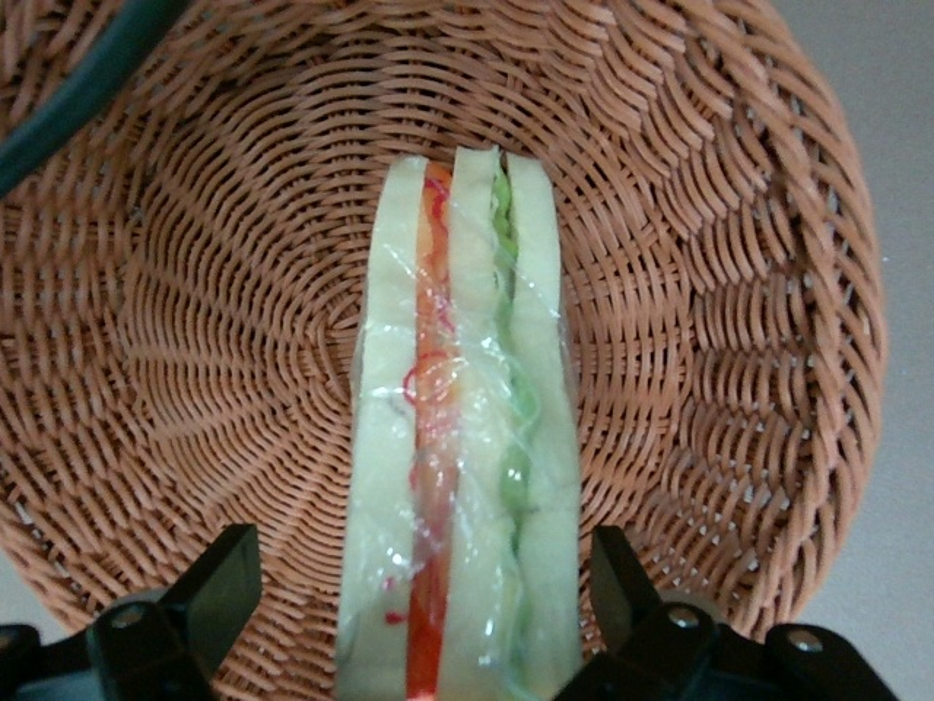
Of the two upright gridlines in a rule-of-thirds overlay, which one, left or right, is closer to the basket at (731,291)?
right
To centre the basket at (731,291) in the shot, which way should the camera pan, right or left?
right
